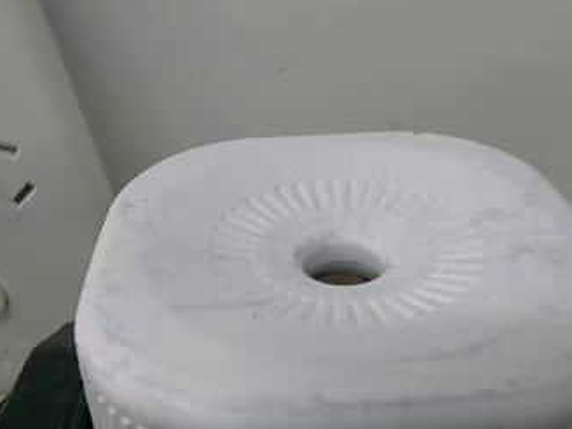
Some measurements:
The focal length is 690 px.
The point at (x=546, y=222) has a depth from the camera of 75 millimeters.
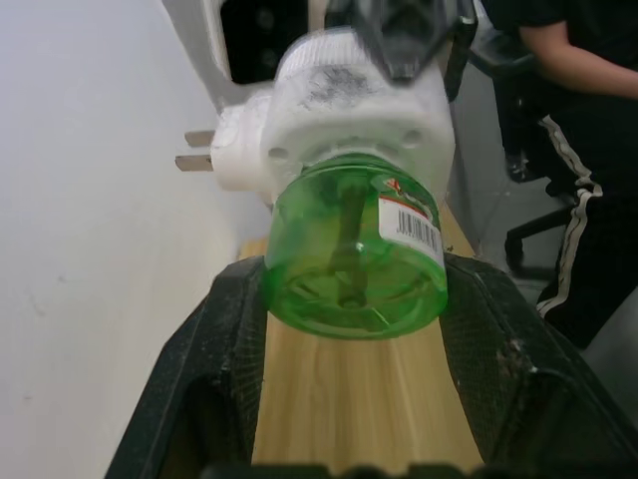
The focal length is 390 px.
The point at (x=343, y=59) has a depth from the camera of 103 millimeters.
